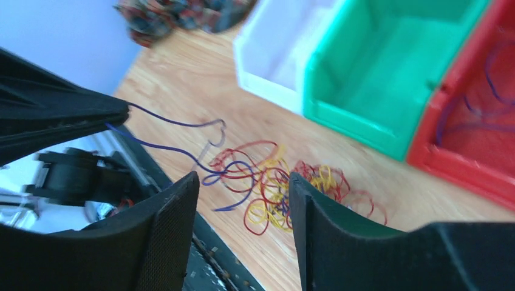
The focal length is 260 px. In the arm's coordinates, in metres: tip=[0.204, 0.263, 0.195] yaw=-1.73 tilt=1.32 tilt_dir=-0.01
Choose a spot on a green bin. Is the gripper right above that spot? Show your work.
Green bin: at (381, 59)
Going straight down, the gripper lands at: (332, 216)
Offset right in the picture: about 0.085 m
Offset up in the picture: about 0.179 m
Picture right, in the arm's axes = (cos(yaw), sin(yaw)) = (cos(-1.73), sin(-1.73)) = (-0.159, -0.987)
Picture up, in the arm's axes = (-sin(yaw), cos(yaw)) = (0.987, -0.159)
Move = offset right * picture right + offset up * picture up = 0.085 * (-0.159, -0.987) + 0.179 * (0.987, -0.159) = (0.163, -0.112) m
Goal = tip + move = (0.204, 0.263) + (0.163, -0.112) = (0.367, 0.151) m
Length of the move = sqrt(0.163^2 + (-0.112)^2) = 0.198 m
Lined up (within 0.02 m)? 0.198 >= 0.02, so no
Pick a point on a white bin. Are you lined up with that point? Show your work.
White bin: at (285, 27)
Going straight down, the gripper lands at: (332, 216)
Offset right in the picture: about -0.030 m
Offset up in the picture: about 0.273 m
Picture right, in the arm's axes = (cos(yaw), sin(yaw)) = (cos(-1.73), sin(-1.73)) = (-0.159, -0.987)
Picture up, in the arm's axes = (-sin(yaw), cos(yaw)) = (0.987, -0.159)
Move = offset right * picture right + offset up * picture up = -0.030 * (-0.159, -0.987) + 0.273 * (0.987, -0.159) = (0.274, -0.014) m
Goal = tip + move = (0.204, 0.263) + (0.274, -0.014) = (0.478, 0.249) m
Length of the move = sqrt(0.274^2 + (-0.014)^2) = 0.274 m
Lined up (within 0.02 m)? 0.274 >= 0.02, so no
